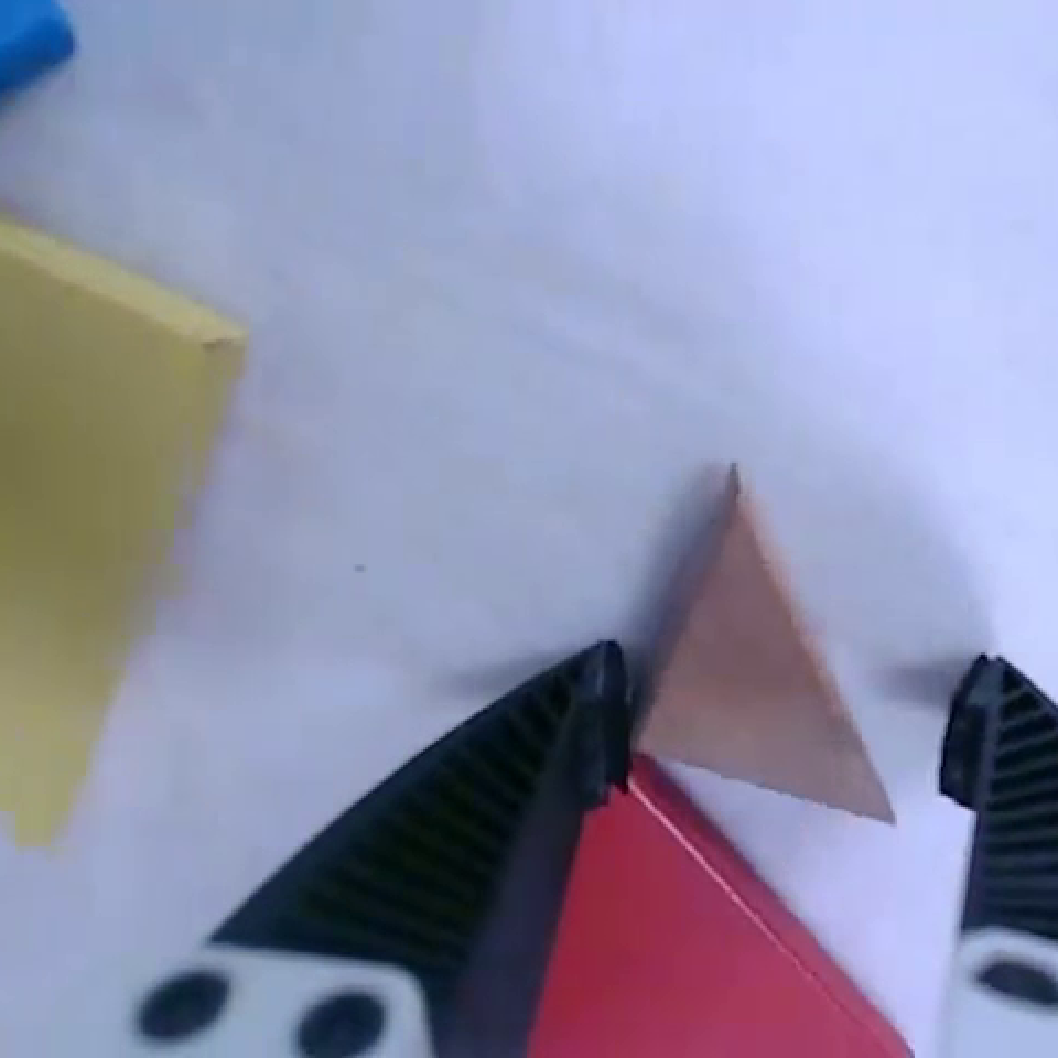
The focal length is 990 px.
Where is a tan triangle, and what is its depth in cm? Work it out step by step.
Location: (750, 649)
Edge pixels: (636, 726), (814, 643)
Apparent span = √((814 - 636)² + (726 - 643)²) = 196 px
Actual span ≈ 2.5 cm
Distance = focal length × actual span / apparent span = 990 × 2.5 / 196 = 12.6 cm
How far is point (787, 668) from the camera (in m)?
0.124
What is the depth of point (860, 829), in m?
0.137
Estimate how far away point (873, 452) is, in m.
0.115
